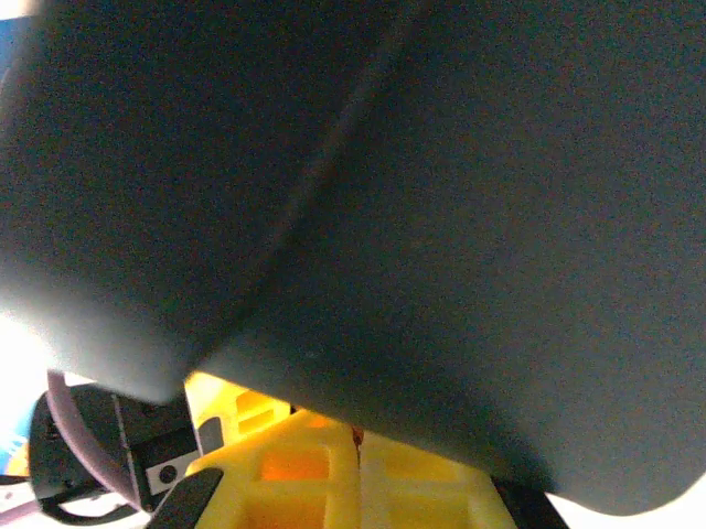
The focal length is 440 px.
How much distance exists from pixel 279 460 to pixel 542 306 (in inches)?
1.91

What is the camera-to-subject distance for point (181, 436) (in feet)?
0.508

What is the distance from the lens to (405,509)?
0.058 metres

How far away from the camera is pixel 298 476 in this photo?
71 millimetres

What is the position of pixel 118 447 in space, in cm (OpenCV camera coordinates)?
(-10.8, 8.6, 20.0)

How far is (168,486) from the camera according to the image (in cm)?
15.1

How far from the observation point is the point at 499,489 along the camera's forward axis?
59mm

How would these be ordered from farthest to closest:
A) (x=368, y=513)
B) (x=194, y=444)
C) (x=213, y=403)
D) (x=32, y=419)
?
1. (x=32, y=419)
2. (x=194, y=444)
3. (x=213, y=403)
4. (x=368, y=513)

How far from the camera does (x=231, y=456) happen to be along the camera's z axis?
67 mm

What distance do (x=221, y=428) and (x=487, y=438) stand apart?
0.217ft

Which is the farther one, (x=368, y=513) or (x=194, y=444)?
(x=194, y=444)

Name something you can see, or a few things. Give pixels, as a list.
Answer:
- tin (441,220)

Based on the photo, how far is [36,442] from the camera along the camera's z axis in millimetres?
198

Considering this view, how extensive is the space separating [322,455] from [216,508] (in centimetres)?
2.0

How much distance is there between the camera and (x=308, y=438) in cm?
7.3

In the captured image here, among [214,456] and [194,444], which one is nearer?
[214,456]

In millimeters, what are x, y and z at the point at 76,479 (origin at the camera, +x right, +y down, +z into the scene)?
(-126, 99, 197)
